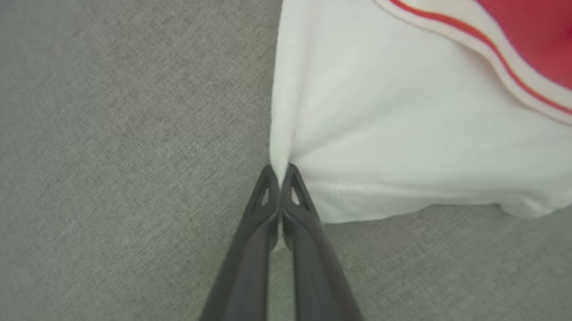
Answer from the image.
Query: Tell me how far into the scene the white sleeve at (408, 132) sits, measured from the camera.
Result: 118 millimeters
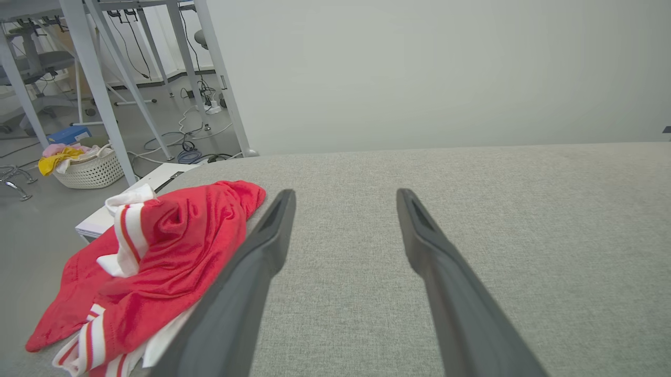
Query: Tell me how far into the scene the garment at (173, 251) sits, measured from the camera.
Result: 219 millimeters
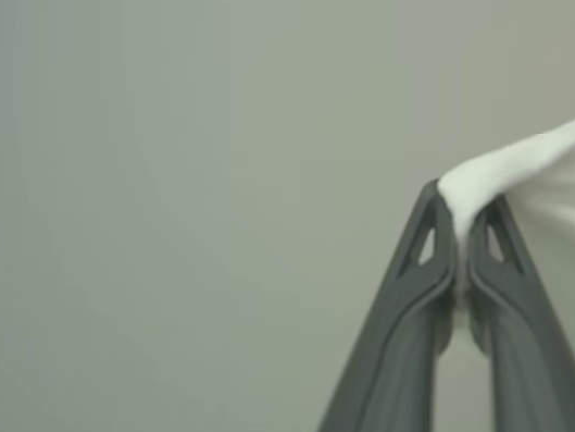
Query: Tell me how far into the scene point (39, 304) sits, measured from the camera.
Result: 365 millimeters
